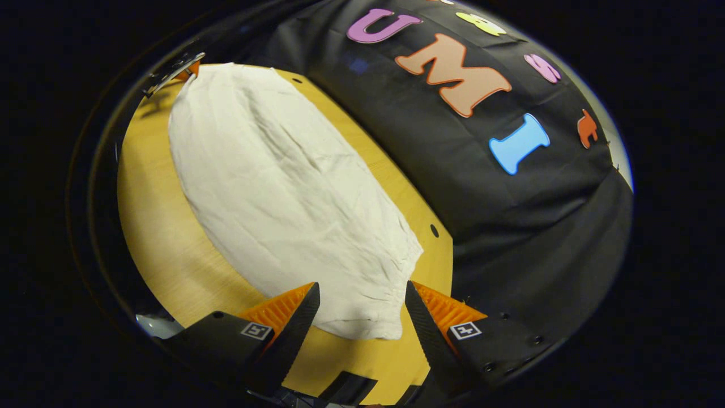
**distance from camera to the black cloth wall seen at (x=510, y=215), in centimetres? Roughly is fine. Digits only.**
58

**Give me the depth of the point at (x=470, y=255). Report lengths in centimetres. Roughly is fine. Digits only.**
77

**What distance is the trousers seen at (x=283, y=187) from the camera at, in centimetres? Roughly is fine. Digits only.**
24

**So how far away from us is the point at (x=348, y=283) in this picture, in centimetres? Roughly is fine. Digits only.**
23

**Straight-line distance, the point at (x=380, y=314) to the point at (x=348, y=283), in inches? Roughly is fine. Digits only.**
3

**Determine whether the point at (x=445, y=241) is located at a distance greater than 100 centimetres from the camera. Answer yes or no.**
No.

